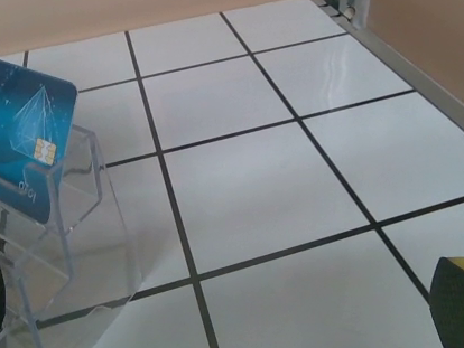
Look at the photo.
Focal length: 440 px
The gripper tips — how far from the blue VIP card at 0,130? Tell me briefly.
My estimate: 12.6 cm.
The gripper tips — how far from the tray at 18,219? Tell me briefly.
My estimate: 10.4 cm.
